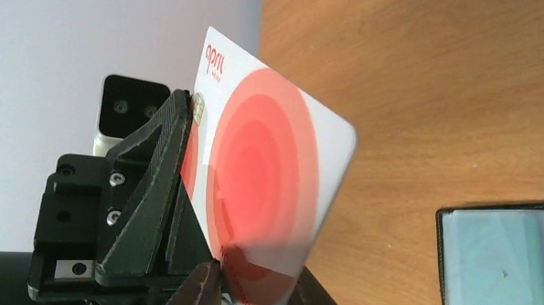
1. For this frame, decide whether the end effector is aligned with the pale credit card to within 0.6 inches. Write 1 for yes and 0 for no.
0
